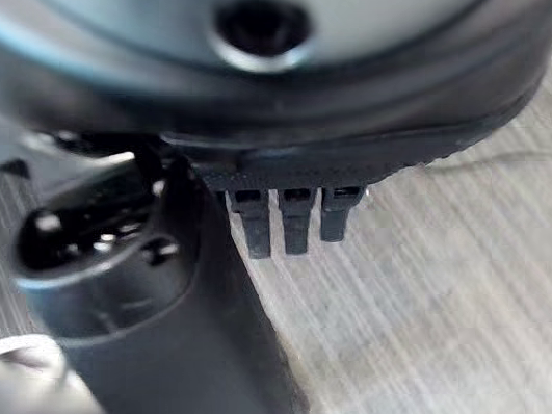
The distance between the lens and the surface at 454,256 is 0.52 m.
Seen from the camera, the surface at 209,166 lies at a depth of 0.07 m.
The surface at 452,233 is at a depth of 0.53 m.
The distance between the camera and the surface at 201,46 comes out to 0.05 m.
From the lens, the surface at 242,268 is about 0.08 m away.
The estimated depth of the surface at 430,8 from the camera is 0.05 m.
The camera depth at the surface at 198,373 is 0.07 m.
